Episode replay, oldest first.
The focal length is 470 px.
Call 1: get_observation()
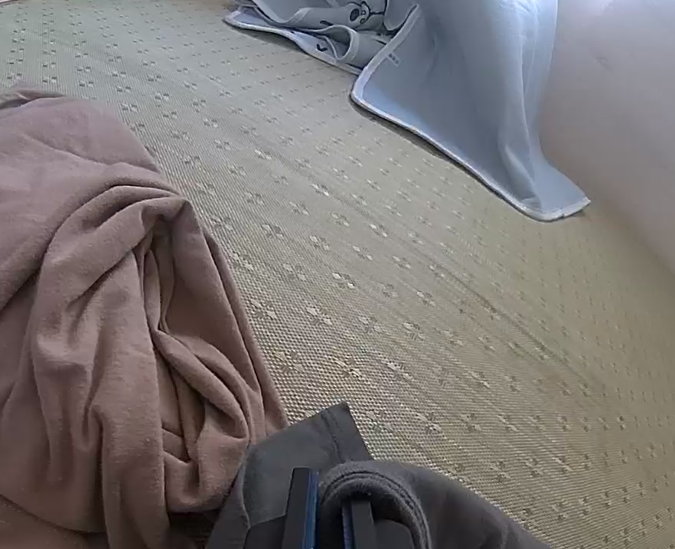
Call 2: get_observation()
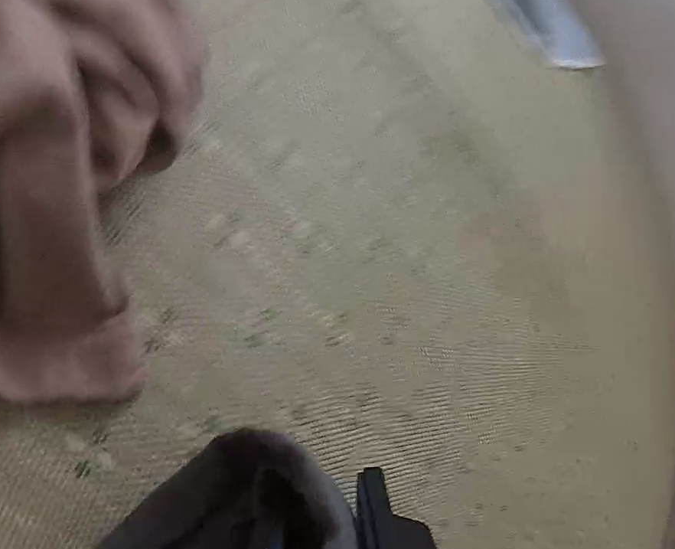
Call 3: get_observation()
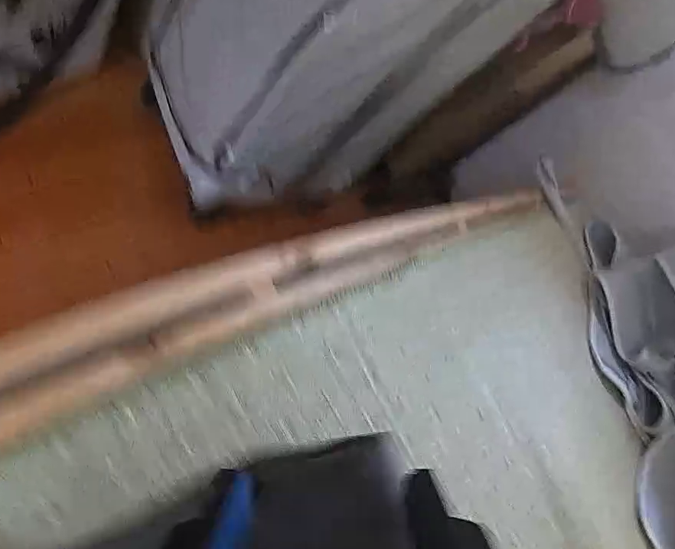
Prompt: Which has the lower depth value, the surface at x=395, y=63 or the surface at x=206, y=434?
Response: The surface at x=206, y=434.

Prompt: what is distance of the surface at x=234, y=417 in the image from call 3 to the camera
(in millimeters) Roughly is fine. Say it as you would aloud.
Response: Two hundred eighty-one millimetres.

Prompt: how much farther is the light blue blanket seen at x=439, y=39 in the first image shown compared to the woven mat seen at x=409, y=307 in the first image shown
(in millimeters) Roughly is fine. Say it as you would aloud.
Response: Four hundred thirty-one millimetres.

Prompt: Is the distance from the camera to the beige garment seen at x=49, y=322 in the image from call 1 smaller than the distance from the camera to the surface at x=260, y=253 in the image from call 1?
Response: Yes.

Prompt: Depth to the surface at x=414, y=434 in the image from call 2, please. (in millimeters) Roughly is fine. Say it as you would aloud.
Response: Two hundred fifty-two millimetres.

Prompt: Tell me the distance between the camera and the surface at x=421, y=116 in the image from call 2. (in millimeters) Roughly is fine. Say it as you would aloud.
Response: Three hundred eleven millimetres.

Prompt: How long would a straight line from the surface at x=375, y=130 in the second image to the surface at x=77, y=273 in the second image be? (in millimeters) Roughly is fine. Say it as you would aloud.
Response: Two hundred millimetres.

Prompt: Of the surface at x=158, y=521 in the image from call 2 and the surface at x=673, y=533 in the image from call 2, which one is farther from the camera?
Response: The surface at x=673, y=533 in the image from call 2.

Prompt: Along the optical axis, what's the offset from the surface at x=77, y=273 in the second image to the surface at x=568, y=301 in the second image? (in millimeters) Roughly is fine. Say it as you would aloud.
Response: Three hundred seventeen millimetres.

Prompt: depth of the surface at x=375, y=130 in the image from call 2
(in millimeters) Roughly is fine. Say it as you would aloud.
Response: Two hundred seventy-four millimetres.

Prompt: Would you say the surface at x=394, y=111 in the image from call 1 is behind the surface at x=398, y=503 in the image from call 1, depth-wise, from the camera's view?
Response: Yes.

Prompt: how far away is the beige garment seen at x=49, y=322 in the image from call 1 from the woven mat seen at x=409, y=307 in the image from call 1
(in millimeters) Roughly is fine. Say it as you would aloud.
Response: Two hundred sixty-nine millimetres.

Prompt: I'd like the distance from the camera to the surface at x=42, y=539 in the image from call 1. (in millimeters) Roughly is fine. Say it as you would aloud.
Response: One hundred twenty-four millimetres.

